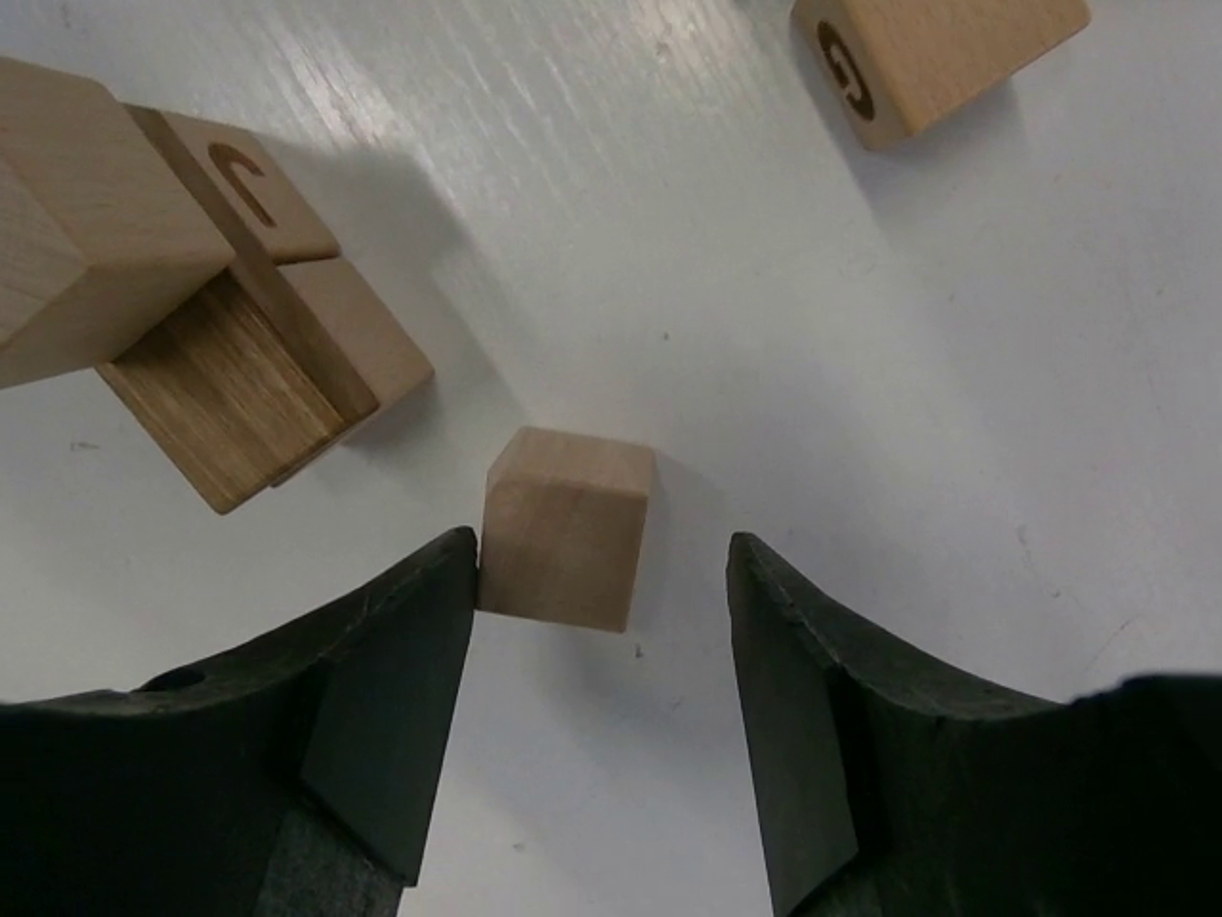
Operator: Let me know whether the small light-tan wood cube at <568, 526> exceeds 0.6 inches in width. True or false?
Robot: true
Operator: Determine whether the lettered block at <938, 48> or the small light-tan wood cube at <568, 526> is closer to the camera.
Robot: lettered block
